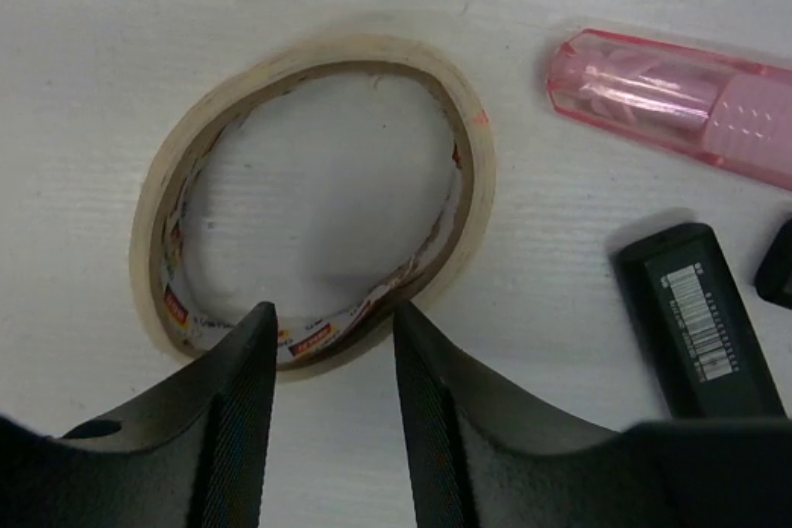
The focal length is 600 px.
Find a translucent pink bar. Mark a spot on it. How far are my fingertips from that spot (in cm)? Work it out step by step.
Where the fingertips would meet: at (335, 306), depth ≈ 14.9 cm
Translucent pink bar: at (735, 114), depth ≈ 13.3 cm
Forward = object depth − fingertip depth = 13.3 − 14.9 = -1.6 cm
Right of the fingertips ≈ 9.0 cm
Down from the fingertips ≈ -4.5 cm
Total distance = √(forward² + right² + down²) = √((-1.6)² + 9.0² + (-4.5)²) = 10.2 cm
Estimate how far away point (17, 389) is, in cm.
19.1
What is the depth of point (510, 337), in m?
0.169
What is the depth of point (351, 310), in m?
0.167
